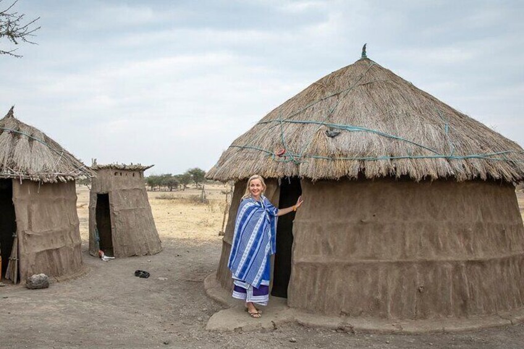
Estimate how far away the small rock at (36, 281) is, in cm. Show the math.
Opposite edges: (25, 284), (49, 281)
Real span ~ 41.9 cm
Apparent span = sqrt((49 - 25)**2 + (284 - 281)**2) = 24 px
Focal length ~ 460 px
Depth = focal length * real span / apparent span = 460 * 41.9 / 24 = 803.1 cm
